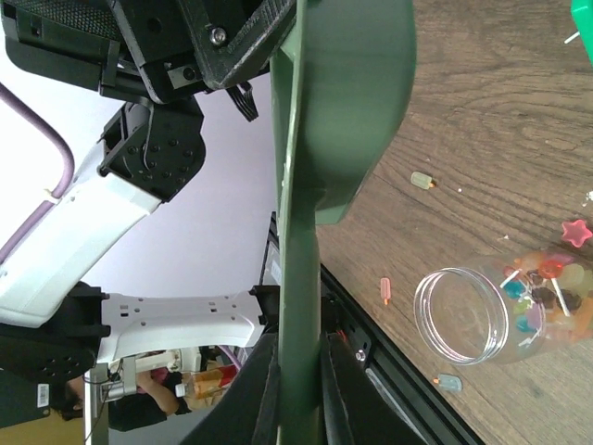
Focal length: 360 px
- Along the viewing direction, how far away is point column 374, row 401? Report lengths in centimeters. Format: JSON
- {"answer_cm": 6.0}
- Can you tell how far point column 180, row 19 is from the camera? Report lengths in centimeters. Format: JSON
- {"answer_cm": 17.1}
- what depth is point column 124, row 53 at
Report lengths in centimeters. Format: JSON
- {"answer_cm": 22.8}
